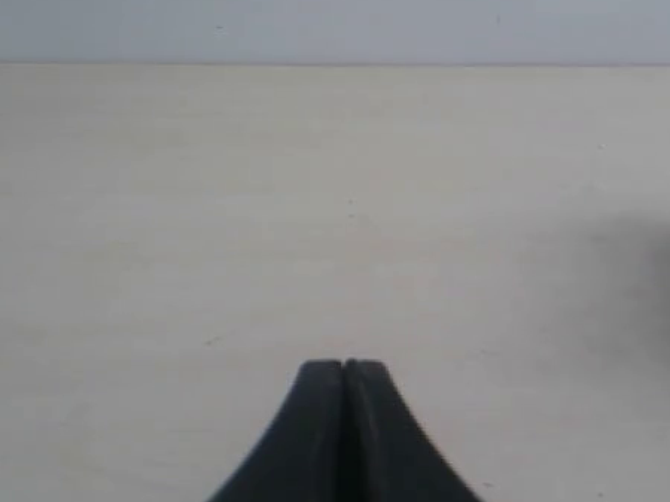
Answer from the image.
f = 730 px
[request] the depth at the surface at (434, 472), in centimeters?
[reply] Around 8.4 centimeters.
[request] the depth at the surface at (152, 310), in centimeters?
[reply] Around 39.0 centimeters.
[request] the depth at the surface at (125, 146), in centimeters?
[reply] Around 52.2 centimeters.
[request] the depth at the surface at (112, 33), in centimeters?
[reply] Around 61.1 centimeters.
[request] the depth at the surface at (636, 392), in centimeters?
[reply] Around 35.9 centimeters.
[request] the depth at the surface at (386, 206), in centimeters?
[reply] Around 47.7 centimeters.
